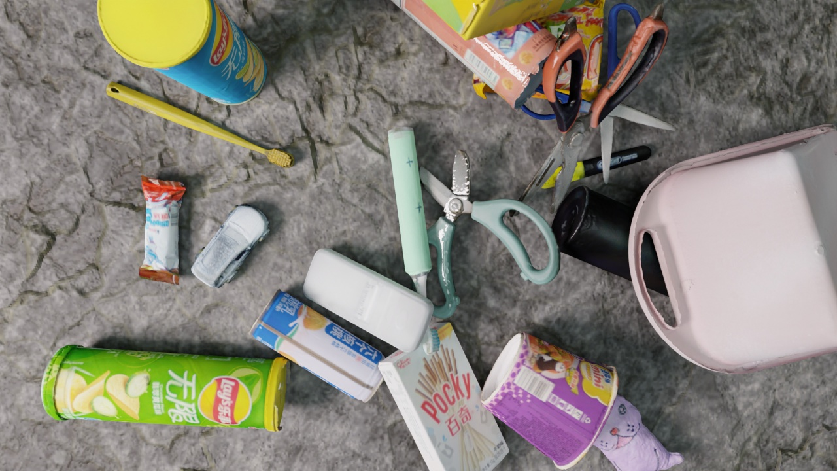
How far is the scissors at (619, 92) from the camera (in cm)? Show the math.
Opposite edges: (662, 3), (605, 181)
True span across the line of sight ≈ 17.9 cm
Apparent span = sqrt((662 - 605)^2 + (181 - 3)^2) = 187 px
Focal length ≈ 600 px
Depth = focal length * true span / apparent span = 600 * 17.9 / 187 = 57.4 cm
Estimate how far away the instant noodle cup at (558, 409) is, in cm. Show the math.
Opposite edges: (490, 370), (603, 426)
True span across the line of sight ≈ 12.4 cm
Apparent span = sqrt((603 - 490)^2 + (426 - 370)^2) = 126 px
Depth = focal length * true span / apparent span = 600 * 12.4 / 126 = 59.0 cm
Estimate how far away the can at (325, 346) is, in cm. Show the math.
Opposite edges: (263, 311), (381, 383)
True span across the line of sight ≈ 13.7 cm
Apparent span = sqrt((381 - 263)^2 + (383 - 311)^2) = 138 px
Depth = focal length * true span / apparent span = 600 * 13.7 / 138 = 59.6 cm
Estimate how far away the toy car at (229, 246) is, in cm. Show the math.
Opposite edges: (258, 210), (202, 282)
True span across the line of sight ≈ 9.0 cm
Apparent span = sqrt((258 - 202)^2 + (282 - 210)^2) = 91 px
Depth = focal length * true span / apparent span = 600 * 9.0 / 91 = 59.3 cm
